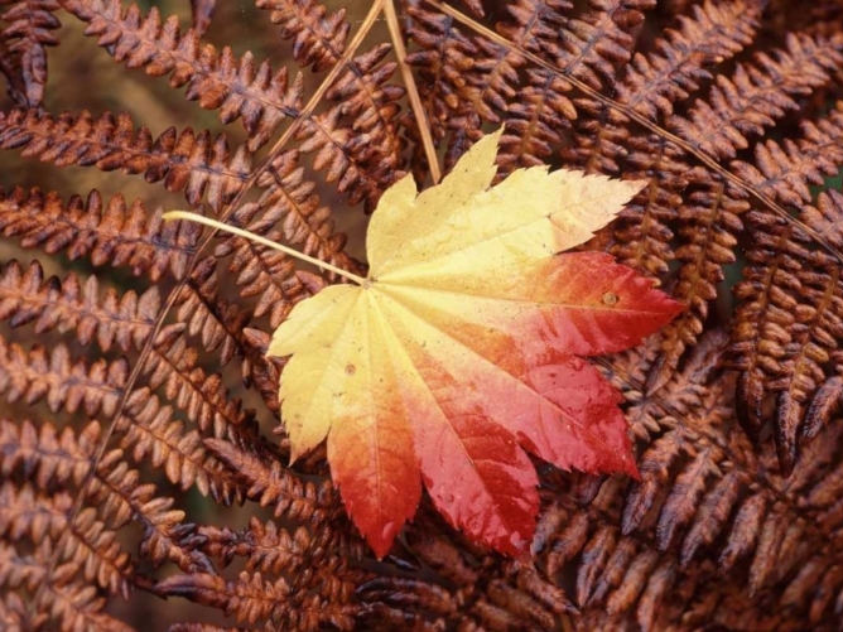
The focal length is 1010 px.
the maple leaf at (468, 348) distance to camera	0.190 m
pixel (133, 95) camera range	0.241 m
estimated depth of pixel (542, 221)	0.186 m
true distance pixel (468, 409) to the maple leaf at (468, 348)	0.011 m
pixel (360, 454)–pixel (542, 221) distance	0.055 m
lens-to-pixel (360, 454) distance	0.187 m
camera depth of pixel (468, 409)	0.189 m
